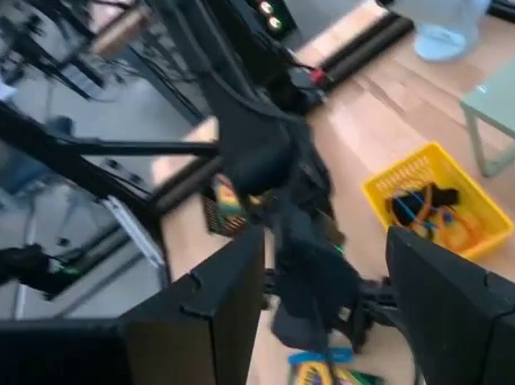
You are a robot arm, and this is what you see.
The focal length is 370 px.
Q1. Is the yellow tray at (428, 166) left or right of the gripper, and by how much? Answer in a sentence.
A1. The left/right displacement of the yellow tray at (428, 166) relative to the tool tip is 16.6cm to the right.

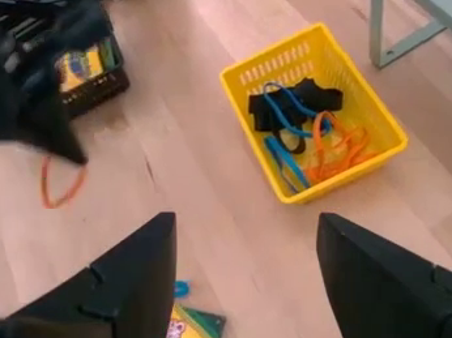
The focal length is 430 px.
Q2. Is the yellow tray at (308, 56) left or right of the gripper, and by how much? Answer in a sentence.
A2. The left/right displacement of the yellow tray at (308, 56) relative to the tool tip is 8.6cm to the right.

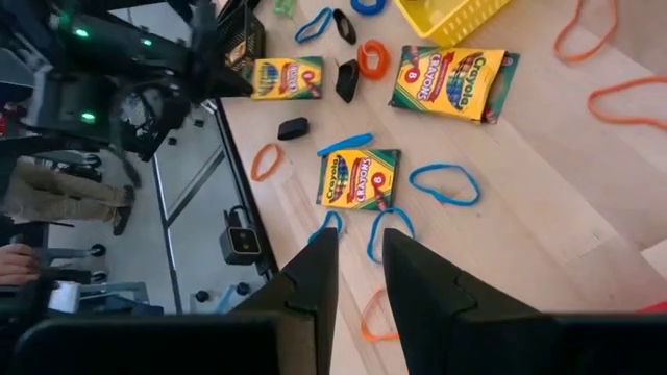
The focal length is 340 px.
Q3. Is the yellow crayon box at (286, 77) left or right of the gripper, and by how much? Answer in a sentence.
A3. The left/right displacement of the yellow crayon box at (286, 77) relative to the tool tip is 7.9cm to the left.

